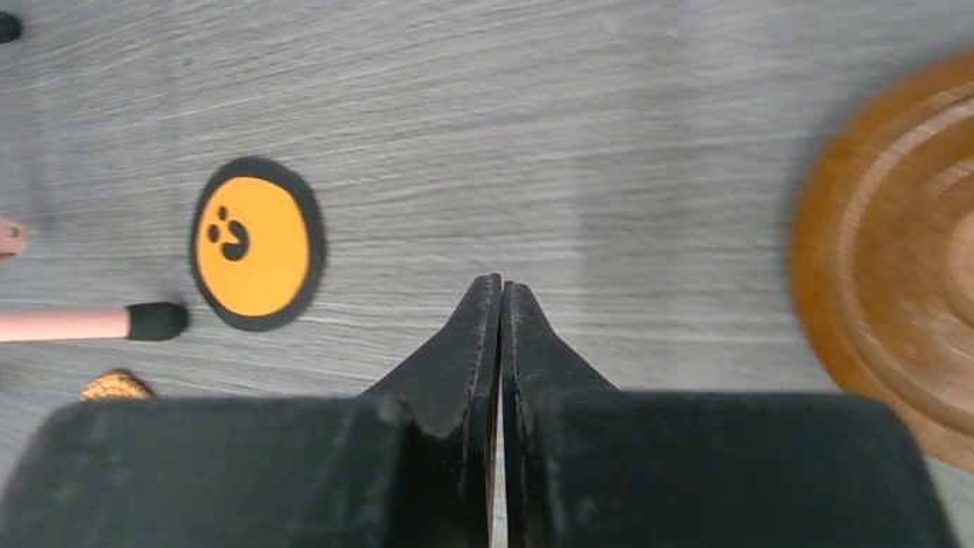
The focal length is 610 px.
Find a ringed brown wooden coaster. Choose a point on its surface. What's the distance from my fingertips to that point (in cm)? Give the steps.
Where the fingertips would meet: pixel (499, 293), depth ≈ 14.9 cm
Ringed brown wooden coaster: pixel (952, 230), depth ≈ 15.8 cm
Ahead = object depth - fingertip depth = 15.8 - 14.9 = 0.9 cm
Right of the fingertips ≈ 11.8 cm
Down from the fingertips ≈ -1.5 cm
Total distance = √(ahead² + right² + down²) = √(0.9² + 11.8² + (-1.5)²) = 11.9 cm
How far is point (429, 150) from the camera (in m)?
0.24
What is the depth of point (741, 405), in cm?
3.4
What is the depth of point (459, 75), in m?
0.23
